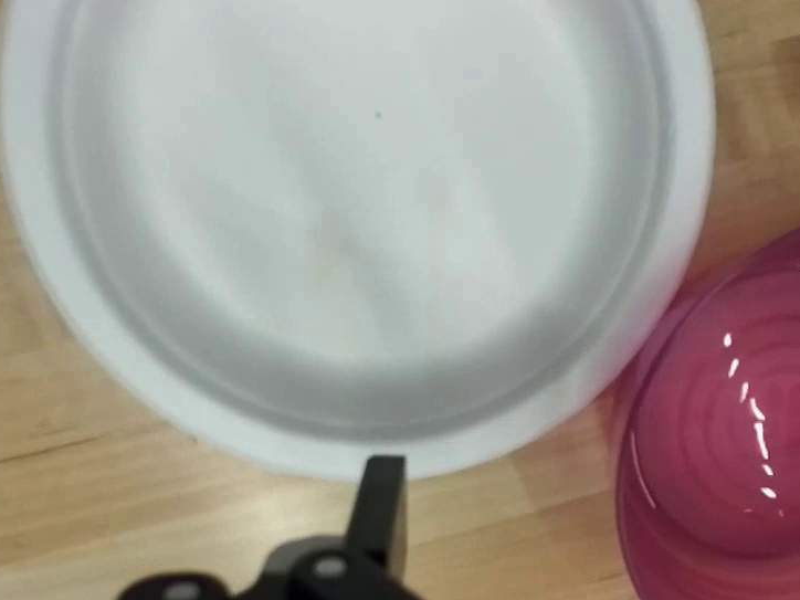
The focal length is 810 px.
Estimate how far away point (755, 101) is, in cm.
20.7
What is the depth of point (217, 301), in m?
0.195
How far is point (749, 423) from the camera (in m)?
0.229
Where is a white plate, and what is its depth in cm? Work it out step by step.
Location: (360, 195)
Edge pixels: (24, 239), (694, 239)
Size in the image = 694 − 24 = 670 px
Actual size ≈ 15.3 cm
Depth = focal length × actual size ÷ size in the image = 810 × 15.3 ÷ 670 = 18.5 cm
